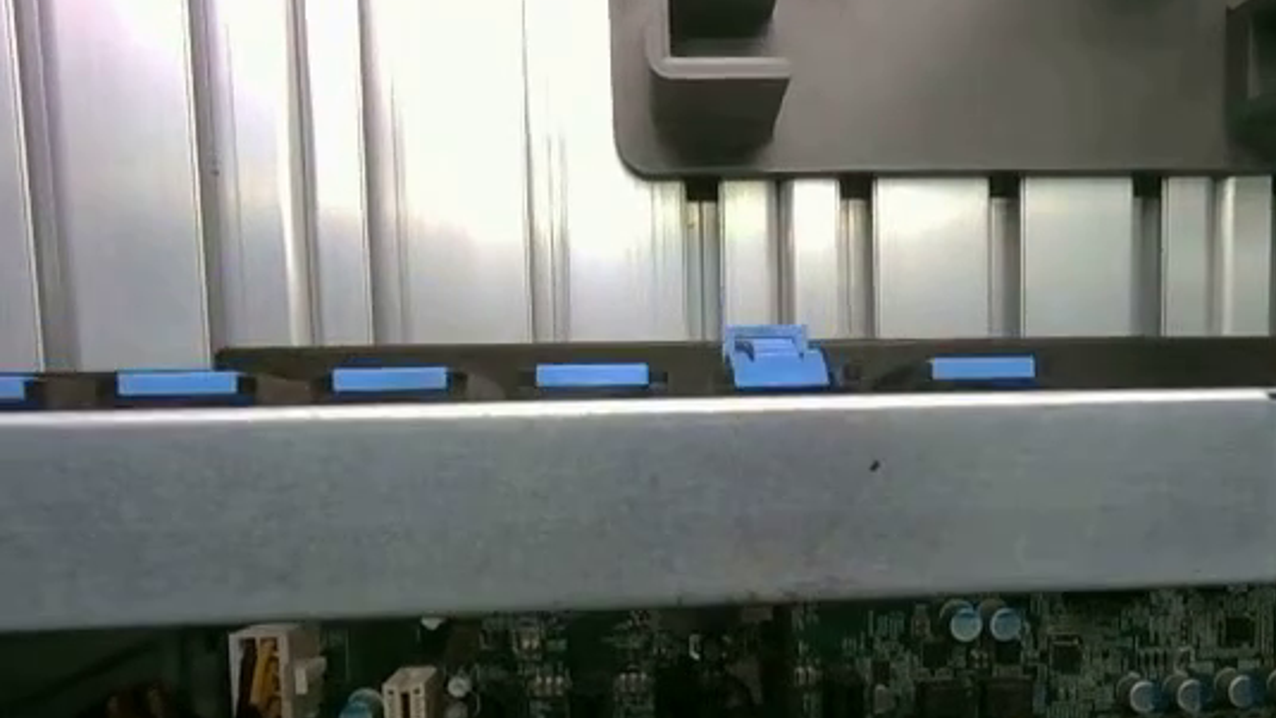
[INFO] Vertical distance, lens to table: 24.6 cm.
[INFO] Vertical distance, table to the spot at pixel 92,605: 17.0 cm.
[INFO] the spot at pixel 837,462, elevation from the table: 17.0 cm.
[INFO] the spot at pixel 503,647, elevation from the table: 1.7 cm.
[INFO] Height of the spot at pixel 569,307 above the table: 0.0 cm.
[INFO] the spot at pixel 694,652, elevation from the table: 1.9 cm.
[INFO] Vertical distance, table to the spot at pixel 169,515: 17.0 cm.
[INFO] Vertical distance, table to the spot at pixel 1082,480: 17.0 cm.
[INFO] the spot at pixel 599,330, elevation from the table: 0.0 cm.
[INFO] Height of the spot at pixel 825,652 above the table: 1.8 cm.
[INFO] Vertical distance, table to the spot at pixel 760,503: 17.0 cm.
